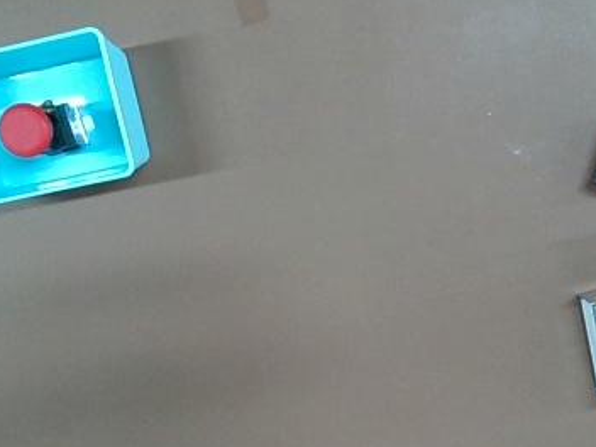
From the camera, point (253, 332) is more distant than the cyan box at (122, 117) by 87 mm.
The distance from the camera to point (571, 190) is 535 mm.
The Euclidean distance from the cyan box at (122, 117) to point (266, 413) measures 282 mm.
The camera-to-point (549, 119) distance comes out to 528 mm.
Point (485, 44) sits 522 mm from the camera.
